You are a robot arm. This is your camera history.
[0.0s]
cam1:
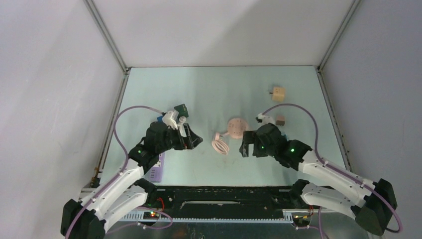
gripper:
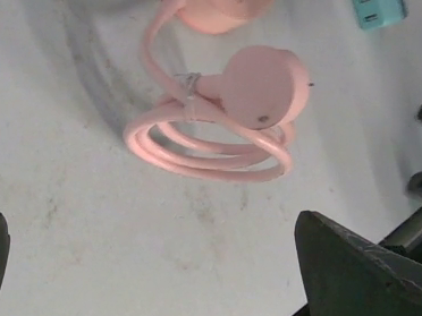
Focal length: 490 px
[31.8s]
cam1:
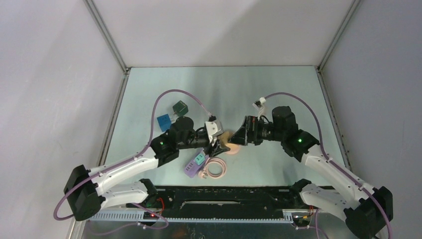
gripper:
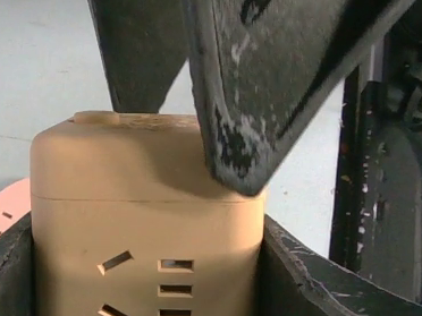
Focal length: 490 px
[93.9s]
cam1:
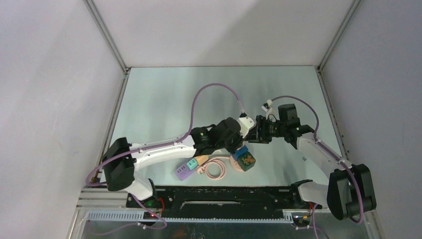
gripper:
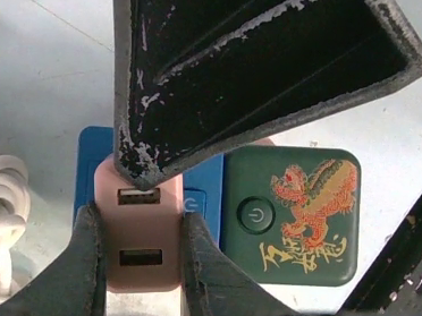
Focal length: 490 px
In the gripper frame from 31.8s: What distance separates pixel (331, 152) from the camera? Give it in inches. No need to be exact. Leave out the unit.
15
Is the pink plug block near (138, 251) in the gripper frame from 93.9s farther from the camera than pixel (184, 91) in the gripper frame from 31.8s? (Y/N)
N
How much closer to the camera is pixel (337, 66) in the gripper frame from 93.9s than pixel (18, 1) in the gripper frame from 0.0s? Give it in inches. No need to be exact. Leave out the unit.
6
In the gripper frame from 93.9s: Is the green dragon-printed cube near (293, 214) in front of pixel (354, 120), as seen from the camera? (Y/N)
Y
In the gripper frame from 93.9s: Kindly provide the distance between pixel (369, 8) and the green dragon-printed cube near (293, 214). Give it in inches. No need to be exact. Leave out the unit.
5
